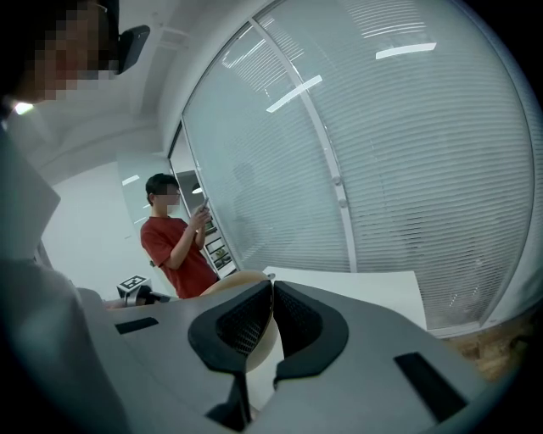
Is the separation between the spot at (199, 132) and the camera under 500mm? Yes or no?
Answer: no
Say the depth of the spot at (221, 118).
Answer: around 719mm
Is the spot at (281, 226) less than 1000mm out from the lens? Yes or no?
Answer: yes
